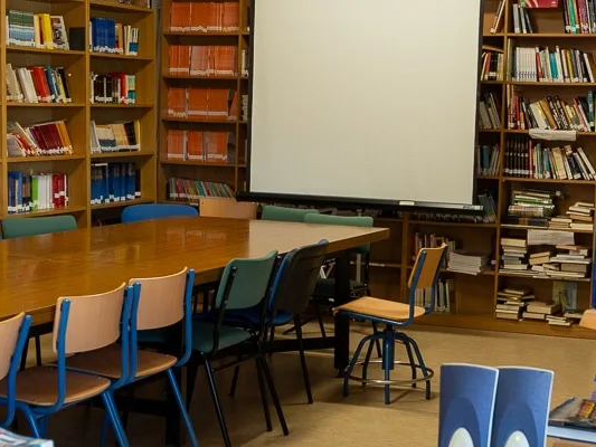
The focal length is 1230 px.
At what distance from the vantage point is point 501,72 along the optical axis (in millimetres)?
6873

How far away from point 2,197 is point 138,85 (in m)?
1.47

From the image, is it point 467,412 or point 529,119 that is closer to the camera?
point 467,412

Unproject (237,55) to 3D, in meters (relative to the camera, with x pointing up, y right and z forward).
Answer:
(1.03, -0.36, 7.54)

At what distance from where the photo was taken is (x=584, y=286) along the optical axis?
7019 mm

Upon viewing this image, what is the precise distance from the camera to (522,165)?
274 inches

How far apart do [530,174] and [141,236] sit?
2555mm

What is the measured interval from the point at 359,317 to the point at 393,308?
0.20 meters

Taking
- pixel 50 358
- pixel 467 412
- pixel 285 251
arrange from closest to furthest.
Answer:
pixel 467 412
pixel 285 251
pixel 50 358

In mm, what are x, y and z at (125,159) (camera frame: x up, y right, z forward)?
(402, -1070, 7796)

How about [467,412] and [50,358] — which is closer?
[467,412]

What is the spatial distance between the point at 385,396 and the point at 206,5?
3.27 metres

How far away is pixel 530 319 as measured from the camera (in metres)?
7.02

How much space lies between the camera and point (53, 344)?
3.47 metres

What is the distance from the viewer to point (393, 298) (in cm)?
743

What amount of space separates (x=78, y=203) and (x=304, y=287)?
2674 mm

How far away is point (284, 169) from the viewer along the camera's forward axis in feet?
23.7

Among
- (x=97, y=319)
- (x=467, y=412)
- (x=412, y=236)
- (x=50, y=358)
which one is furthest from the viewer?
(x=412, y=236)

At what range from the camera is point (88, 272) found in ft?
13.8

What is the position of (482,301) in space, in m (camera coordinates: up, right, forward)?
(-0.46, 1.10, 7.27)

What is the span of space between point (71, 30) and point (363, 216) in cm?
198

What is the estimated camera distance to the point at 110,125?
24.6 feet
